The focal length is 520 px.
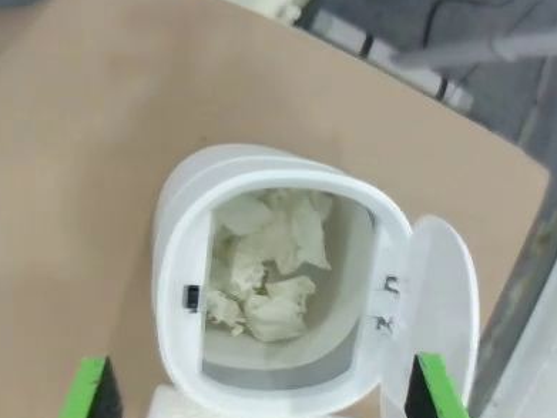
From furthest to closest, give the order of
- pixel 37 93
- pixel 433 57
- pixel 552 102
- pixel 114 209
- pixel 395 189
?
pixel 552 102 > pixel 433 57 > pixel 395 189 > pixel 114 209 > pixel 37 93

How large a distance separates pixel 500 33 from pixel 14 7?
1.39 metres

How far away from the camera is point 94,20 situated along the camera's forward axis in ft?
1.03

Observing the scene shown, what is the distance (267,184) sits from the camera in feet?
0.77

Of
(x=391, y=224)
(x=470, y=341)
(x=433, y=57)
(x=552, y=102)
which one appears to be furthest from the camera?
(x=552, y=102)

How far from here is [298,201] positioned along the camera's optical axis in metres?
0.34

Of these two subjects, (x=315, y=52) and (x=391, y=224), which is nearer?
(x=391, y=224)

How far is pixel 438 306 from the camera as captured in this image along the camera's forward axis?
19.1 cm

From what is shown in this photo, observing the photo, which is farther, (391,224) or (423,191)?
(423,191)

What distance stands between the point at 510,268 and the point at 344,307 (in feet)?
0.73

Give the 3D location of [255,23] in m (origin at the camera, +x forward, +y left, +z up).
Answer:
(0.342, 0.017, 0.127)

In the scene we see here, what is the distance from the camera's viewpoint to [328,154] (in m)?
0.38

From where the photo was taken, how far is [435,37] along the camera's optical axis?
131.0cm

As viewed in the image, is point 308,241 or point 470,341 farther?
point 308,241

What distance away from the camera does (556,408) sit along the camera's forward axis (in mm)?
1298

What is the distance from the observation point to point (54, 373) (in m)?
0.36

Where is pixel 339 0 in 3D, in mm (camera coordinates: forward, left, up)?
(1226, -147, 524)

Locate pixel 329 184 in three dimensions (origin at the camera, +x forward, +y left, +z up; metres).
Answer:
(0.243, -0.024, 0.011)

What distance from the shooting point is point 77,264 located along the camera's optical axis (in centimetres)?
34.6

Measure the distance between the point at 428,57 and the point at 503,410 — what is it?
3.692 ft

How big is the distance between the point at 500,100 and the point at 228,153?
131.2cm

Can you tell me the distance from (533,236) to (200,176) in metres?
1.53

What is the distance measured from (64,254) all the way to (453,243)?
26.8cm
